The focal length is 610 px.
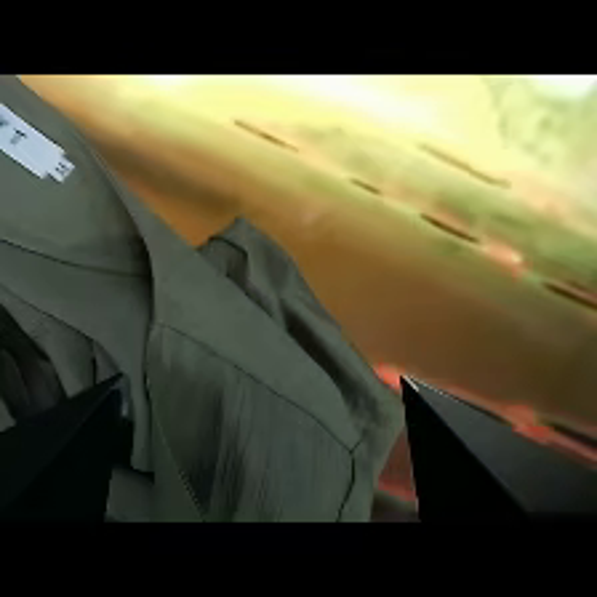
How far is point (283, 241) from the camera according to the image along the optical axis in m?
0.298

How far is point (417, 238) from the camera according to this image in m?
0.299

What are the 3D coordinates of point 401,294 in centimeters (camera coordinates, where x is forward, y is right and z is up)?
(30.5, 7.1, 1.8)

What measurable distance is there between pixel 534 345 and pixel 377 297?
0.085 m

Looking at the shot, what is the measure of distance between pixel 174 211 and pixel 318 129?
0.257 feet

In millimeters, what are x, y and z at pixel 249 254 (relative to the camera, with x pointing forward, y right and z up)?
(299, -5, 37)

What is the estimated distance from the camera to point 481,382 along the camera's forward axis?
0.316 metres

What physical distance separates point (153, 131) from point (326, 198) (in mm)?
87

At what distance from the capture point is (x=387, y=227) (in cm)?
29.7

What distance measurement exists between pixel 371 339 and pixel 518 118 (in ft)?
0.406

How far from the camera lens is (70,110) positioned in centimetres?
28.2

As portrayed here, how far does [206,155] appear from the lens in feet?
0.945

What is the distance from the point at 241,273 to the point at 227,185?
4.2 cm

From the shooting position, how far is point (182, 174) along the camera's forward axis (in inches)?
11.41

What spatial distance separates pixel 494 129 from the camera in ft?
0.939

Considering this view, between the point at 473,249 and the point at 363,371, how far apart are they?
81mm

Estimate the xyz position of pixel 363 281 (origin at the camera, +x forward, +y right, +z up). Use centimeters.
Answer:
(30.3, 5.2, 2.5)

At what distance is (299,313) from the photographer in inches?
11.94
